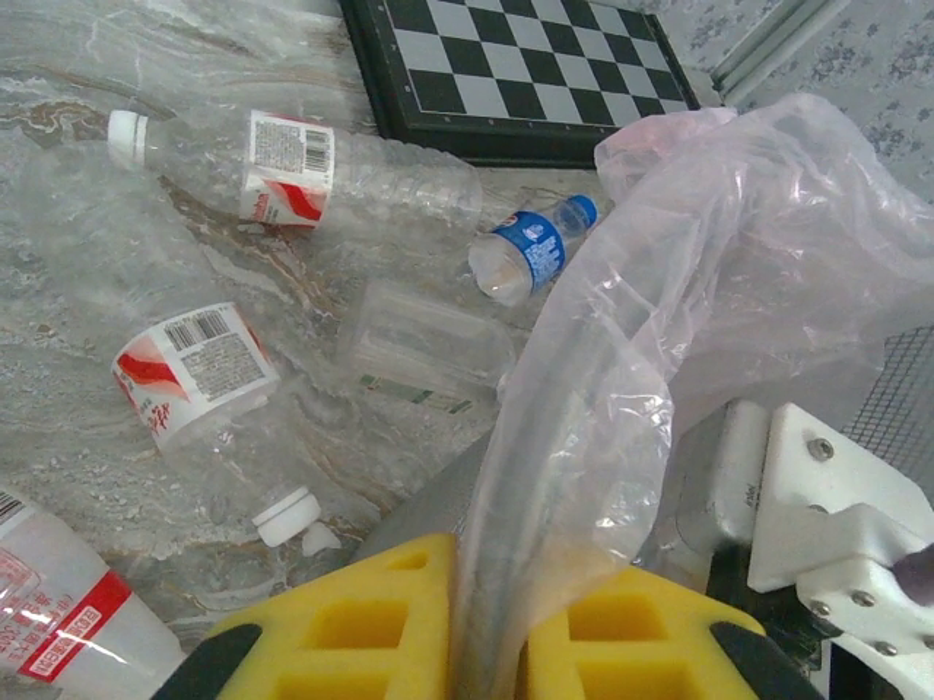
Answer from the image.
**Question:** Putting the blue-capped bottle seen at <523, 254> and the white-capped bottle seen at <193, 368> in a lunchbox without changing their sideways order in the image, on which side does the blue-capped bottle seen at <523, 254> end up: right or left?
1) left
2) right
**Answer:** 2) right

**Question:** Zoomed in at the top of this image and scrolling down, which of the white-capped bottle seen at <193, 368> or the blue-capped bottle seen at <523, 254> comes into view first?
1) the white-capped bottle
2) the blue-capped bottle
**Answer:** 2) the blue-capped bottle

**Question:** If a visual-servo error is the blue cap seen at <581, 200>'s pixel position minus the white-capped bottle seen at <193, 368>'s, does the x part of that error point right or left?
1) left
2) right
**Answer:** 2) right

**Question:** Suppose a cable pulls the white-capped bottle seen at <193, 368> and the blue cap seen at <581, 200> toward the lens at the same speed. Does the blue cap seen at <581, 200> arrive first?
1) yes
2) no
**Answer:** 2) no

